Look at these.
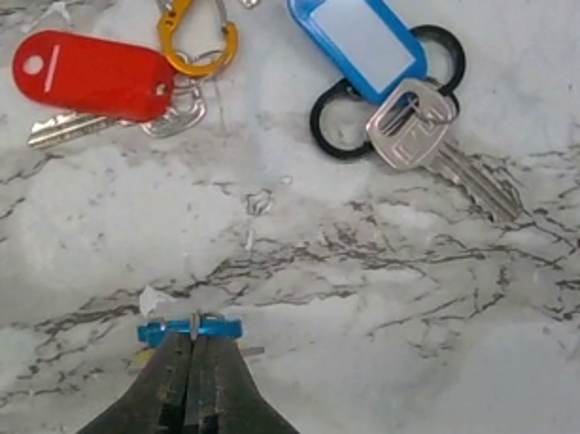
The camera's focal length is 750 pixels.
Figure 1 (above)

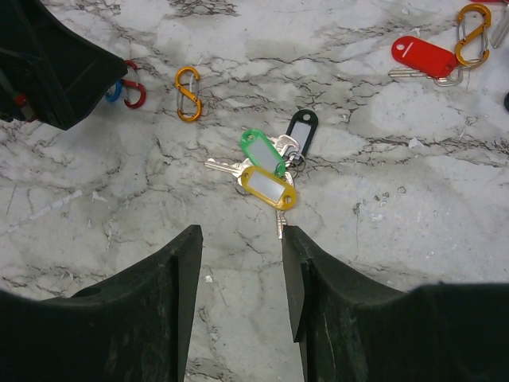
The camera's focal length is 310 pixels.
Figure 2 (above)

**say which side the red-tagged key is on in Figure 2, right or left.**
right

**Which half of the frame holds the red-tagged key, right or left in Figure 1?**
left

